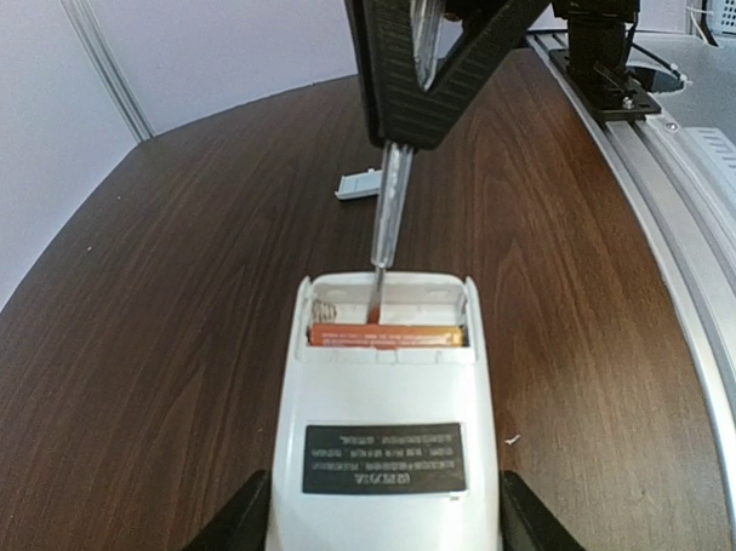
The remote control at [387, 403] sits 9.4 cm from the camera.
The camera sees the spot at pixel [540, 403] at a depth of 16.2 cm.
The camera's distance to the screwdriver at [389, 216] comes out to 11.3 cm.
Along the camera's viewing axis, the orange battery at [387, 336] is 11.1 cm out.
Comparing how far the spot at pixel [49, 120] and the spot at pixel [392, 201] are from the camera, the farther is the spot at pixel [49, 120].
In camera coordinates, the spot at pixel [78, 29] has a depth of 54.5 cm.
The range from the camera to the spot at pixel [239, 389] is 21.4 cm.
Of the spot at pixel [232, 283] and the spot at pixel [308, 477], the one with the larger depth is the spot at pixel [232, 283].
